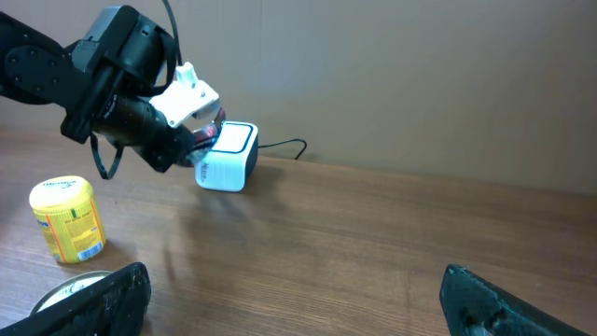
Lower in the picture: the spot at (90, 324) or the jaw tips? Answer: the spot at (90, 324)
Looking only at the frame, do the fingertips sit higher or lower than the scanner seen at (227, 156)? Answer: lower
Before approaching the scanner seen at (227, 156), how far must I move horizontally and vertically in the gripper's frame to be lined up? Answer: left: 11.8 cm, down: 12.4 cm
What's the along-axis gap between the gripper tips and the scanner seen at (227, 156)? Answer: 39.7 cm
